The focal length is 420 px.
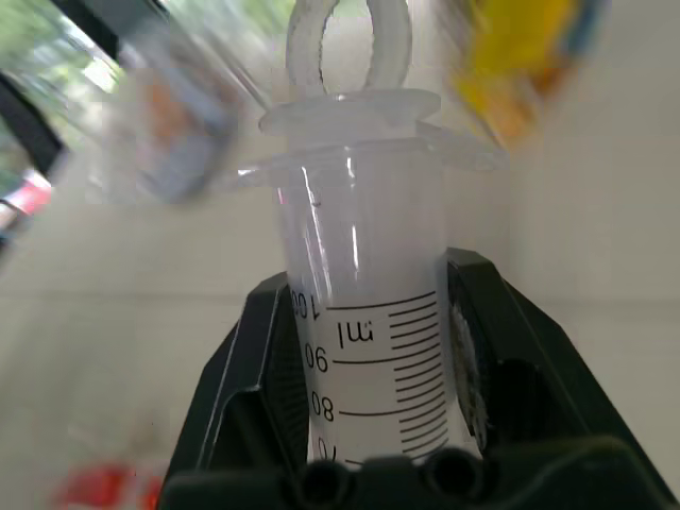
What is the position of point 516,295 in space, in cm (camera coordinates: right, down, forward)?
(3.2, 0.7, 7.3)

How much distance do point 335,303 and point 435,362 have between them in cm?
2.3

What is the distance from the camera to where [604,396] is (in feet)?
0.203

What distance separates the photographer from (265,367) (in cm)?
6.6

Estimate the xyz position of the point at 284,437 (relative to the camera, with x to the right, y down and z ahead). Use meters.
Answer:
(-0.008, 0.030, 0.068)

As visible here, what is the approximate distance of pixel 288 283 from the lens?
0.087m

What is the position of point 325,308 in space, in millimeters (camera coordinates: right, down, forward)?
(-2, 10, 80)

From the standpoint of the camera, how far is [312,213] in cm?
7.8

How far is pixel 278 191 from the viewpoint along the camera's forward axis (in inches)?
3.21

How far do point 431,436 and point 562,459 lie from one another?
3.1 cm

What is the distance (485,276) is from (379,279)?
0.064 feet

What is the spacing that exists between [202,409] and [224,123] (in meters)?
0.388

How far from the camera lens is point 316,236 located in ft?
0.257

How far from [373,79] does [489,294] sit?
0.045 metres

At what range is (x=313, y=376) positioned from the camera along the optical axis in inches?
3.30

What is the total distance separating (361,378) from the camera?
0.081 metres

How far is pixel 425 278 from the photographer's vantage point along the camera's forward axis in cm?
8.0
